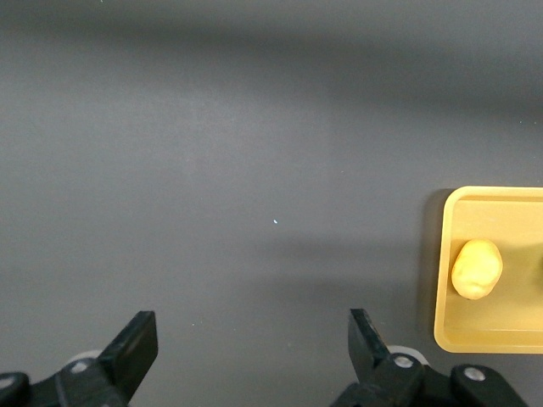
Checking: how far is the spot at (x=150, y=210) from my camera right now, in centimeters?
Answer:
Approx. 50.7 cm
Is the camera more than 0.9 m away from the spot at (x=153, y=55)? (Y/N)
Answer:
N
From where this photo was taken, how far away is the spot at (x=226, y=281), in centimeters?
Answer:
Approx. 52.0 cm
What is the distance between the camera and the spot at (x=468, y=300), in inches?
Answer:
Approx. 21.0 in
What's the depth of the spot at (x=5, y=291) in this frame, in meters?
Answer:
Approx. 0.514 m
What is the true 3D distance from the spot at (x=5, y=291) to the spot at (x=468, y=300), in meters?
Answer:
Approx. 0.742 m
